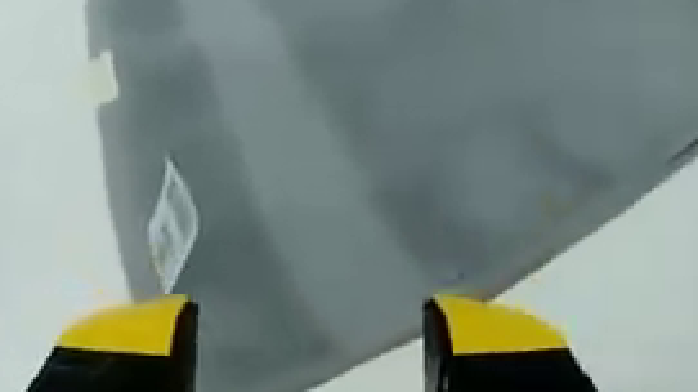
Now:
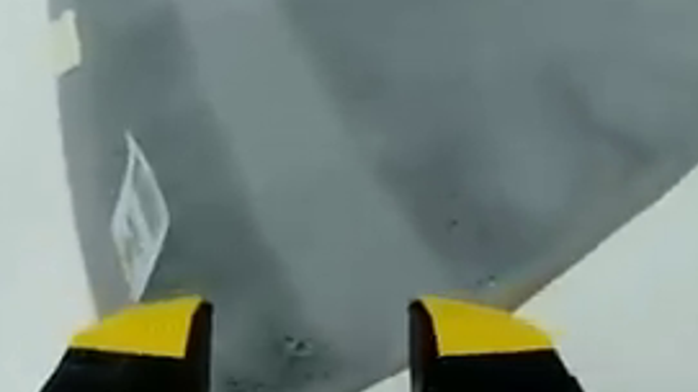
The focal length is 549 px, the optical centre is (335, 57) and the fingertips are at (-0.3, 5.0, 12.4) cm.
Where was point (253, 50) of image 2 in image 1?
[271, 90]
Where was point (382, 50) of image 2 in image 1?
[382, 91]
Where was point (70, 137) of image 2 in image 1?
[110, 162]
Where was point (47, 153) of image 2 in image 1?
[86, 177]
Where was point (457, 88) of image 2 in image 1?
[445, 124]
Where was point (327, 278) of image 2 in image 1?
[327, 280]
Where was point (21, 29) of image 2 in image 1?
[59, 64]
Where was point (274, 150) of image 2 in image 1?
[286, 176]
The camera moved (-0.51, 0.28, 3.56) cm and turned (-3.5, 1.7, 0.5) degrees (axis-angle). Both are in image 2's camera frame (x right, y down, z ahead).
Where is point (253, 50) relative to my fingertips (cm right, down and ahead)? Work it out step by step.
In image 1: (271, 90)
Lens distortion: small
With the camera's turn undone = (271, 90) rotated by (3.5, -1.7, -0.5) degrees = (255, 57)
Shift in y = 57 − 50 = 7 px, too small to triangulate
Depth ≈ 22.7 cm
Right of the camera = (x − centre x) × depth / focal length = (253 − 335) × 22.7 / 549 = -3.4 cm
Down from the camera = (y − centre y) × depth / focal length = (50 − 57) × 22.7 / 549 = -0.3 cm
From the fingertips = (right, down, depth) − fingertips = (-3.4, -0.3, 22.7) − (-0.3, 5.0, 12.4) = (-3.1, -5.3, 10.3) cm
Between the fingers? no
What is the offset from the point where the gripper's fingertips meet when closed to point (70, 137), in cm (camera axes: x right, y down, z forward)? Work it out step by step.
In image 1: (110, 162)
Lens distortion: too large to triangulate
Depth ≈ 19.7 cm
Right of the camera ≈ -10.4 cm
Down from the camera ≈ 3.2 cm
From the fingertips = (right, down, depth) − fingertips = (-10.4, 3.2, 19.7) − (-0.3, 5.0, 12.4) = (-10.1, -1.8, 7.3) cm
Between the fingers? no
